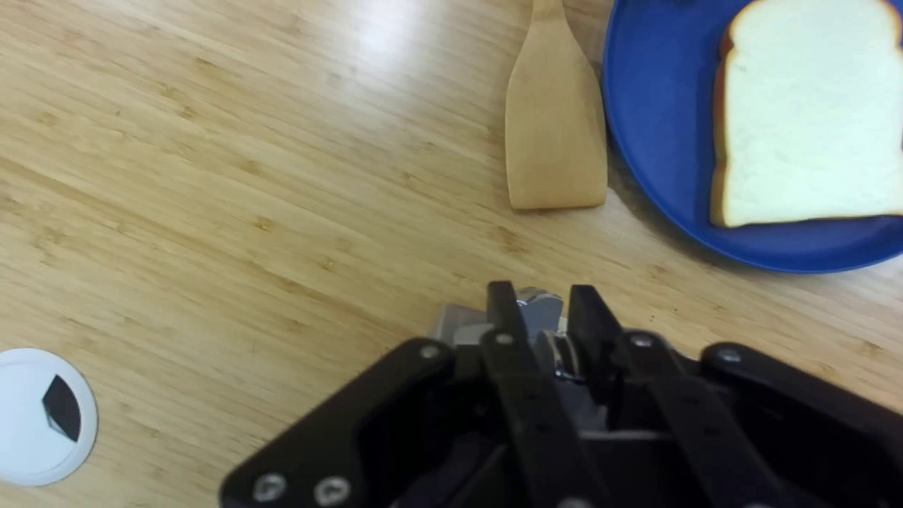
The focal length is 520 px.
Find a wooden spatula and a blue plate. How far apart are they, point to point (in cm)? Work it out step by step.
Wooden spatula: at (556, 141), depth ~ 32.1 cm
Blue plate: at (659, 141), depth ~ 32.6 cm
Offset in the image plane ~ 6.5 cm
Depth offset = 32.6 - 32.1 = 0.5 cm
Straight-line distance = sqrt(offset in the image plane**2 + depth offset**2) = sqrt(6.5**2 + 0.5**2) = 6.5 cm
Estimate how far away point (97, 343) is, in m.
0.341
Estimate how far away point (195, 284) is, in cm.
34.0
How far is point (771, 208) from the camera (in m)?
0.305
